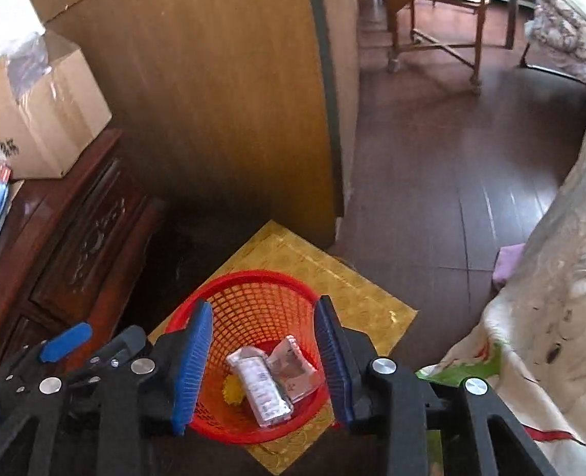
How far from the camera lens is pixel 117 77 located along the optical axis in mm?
480

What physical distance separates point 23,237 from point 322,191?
0.580 meters

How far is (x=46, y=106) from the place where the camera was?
372 mm

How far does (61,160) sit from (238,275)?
1.267 ft

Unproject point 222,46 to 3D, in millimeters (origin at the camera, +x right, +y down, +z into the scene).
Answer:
(-105, -298, 417)

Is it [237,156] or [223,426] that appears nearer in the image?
[223,426]

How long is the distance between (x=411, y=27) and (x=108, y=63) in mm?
1608

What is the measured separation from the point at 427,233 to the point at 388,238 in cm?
10.8

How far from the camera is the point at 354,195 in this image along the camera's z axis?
2.901 ft

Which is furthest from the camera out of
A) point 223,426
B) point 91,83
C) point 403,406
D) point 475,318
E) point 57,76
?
point 475,318

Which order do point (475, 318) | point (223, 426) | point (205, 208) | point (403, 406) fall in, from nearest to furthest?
1. point (403, 406)
2. point (223, 426)
3. point (475, 318)
4. point (205, 208)

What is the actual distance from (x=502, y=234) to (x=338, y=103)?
590mm

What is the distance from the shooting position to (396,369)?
0.243ft

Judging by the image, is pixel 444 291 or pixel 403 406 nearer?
pixel 403 406

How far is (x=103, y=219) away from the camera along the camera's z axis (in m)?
0.510

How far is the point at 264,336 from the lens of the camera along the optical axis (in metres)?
0.487

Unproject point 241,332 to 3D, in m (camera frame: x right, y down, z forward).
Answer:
(-0.077, 0.144, 0.463)

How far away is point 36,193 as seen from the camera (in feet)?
1.438

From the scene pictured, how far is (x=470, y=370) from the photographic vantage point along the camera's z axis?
0.828 feet

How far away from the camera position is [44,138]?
1.264ft

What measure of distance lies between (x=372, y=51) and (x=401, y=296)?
1.385m

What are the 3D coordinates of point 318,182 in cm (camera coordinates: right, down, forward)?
(5.3, -11.2, 63.1)

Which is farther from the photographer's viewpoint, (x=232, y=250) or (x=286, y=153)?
(x=232, y=250)
